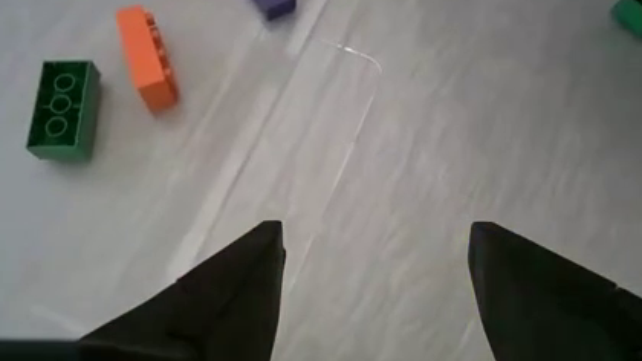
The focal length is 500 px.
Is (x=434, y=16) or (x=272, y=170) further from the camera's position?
(x=434, y=16)

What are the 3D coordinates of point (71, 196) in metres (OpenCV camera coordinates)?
(-0.160, 0.010, 0.315)

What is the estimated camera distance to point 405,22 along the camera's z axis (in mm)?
371

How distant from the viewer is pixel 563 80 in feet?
1.183

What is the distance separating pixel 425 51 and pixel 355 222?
14.2cm

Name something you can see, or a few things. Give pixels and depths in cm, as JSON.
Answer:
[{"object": "green brick", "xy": [61, 109], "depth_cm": 32.0}, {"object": "orange brick", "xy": [145, 57], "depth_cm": 31.5}]

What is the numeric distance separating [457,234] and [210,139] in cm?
17.4

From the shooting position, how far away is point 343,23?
36.8cm

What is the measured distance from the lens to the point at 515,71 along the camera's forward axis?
0.361m

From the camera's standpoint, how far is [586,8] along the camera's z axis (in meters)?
0.383

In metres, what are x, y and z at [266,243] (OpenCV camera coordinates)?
(-0.010, 0.012, 0.093)

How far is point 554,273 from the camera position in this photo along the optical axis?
7.8 cm

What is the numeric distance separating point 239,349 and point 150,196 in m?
0.261

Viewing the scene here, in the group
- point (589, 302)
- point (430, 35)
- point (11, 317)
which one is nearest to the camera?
point (589, 302)

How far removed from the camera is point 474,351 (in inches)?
11.69

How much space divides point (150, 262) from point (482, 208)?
21.4 cm

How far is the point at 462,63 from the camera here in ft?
1.185

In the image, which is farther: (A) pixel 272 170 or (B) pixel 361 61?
(B) pixel 361 61
